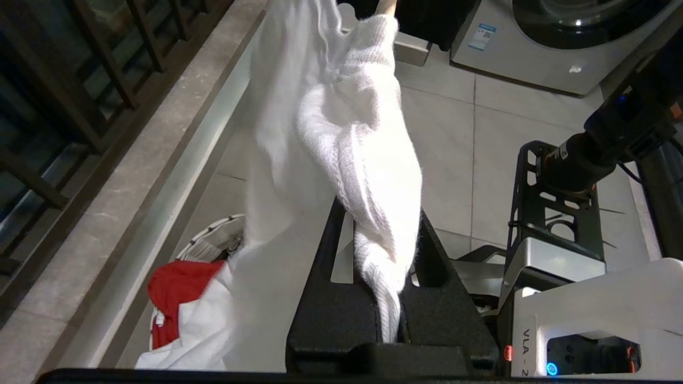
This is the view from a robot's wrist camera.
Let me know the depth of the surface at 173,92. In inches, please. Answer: 34.3 in
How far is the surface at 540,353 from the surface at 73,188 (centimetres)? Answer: 82.7 cm
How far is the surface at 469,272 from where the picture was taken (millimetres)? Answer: 777 mm
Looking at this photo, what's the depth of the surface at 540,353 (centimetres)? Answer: 44.0 cm
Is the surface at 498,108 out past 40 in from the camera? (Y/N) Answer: Y
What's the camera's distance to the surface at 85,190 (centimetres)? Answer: 67.3 cm
